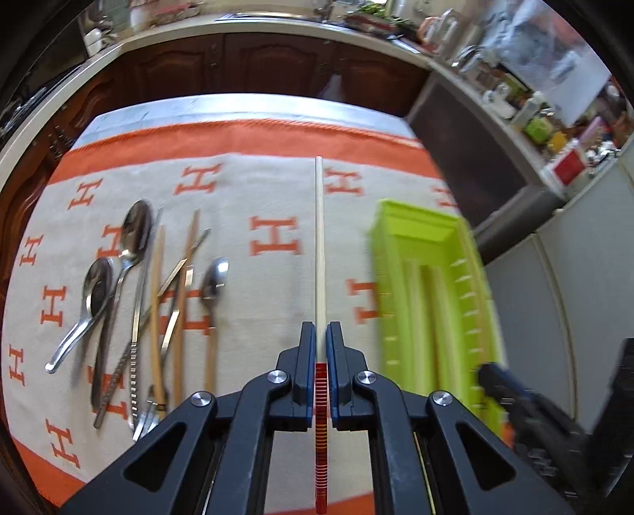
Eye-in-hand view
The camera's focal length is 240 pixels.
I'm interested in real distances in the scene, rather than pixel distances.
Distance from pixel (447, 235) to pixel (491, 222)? about 42.6 cm
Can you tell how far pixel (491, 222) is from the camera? about 53.7 cm
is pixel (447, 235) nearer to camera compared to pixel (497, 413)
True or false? false
